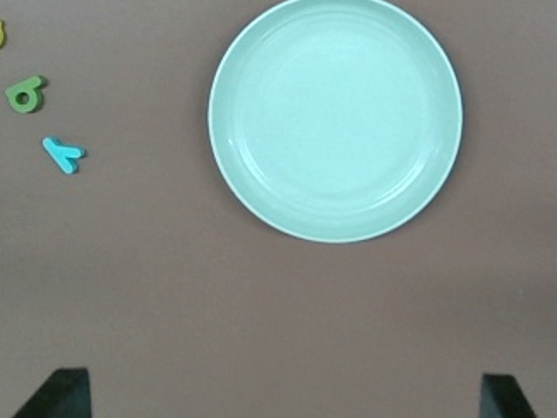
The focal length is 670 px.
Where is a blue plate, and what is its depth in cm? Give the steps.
Position in the image: (336, 117)
Opposite edges: (209, 117), (461, 117)
Apparent span = 461 - 209 = 252 px
Actual span ≈ 19.8 cm
Depth = focal length · actual span / apparent span = 670 · 19.8 / 252 = 52.6 cm
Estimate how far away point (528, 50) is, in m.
0.53
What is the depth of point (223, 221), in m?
0.56
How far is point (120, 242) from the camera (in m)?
0.57
